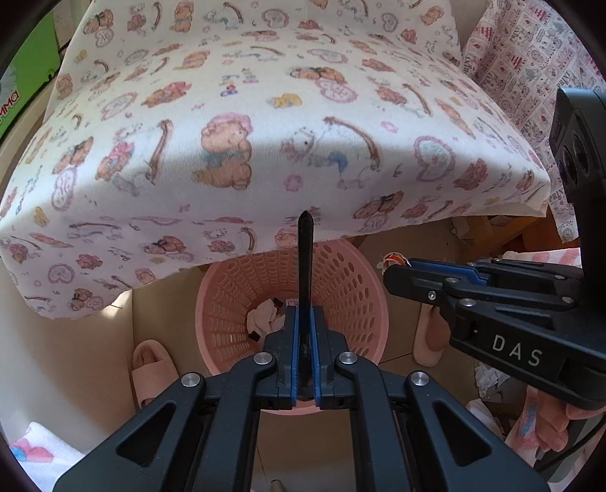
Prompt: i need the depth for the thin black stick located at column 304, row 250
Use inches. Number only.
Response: 4.7

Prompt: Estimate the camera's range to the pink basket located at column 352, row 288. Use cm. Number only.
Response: 34.8

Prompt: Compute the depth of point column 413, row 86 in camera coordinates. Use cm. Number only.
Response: 13.8

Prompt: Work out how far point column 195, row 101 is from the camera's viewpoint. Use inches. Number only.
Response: 3.9

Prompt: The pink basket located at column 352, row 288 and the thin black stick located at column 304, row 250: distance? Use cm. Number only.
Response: 24.8

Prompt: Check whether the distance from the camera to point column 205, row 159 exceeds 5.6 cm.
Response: Yep

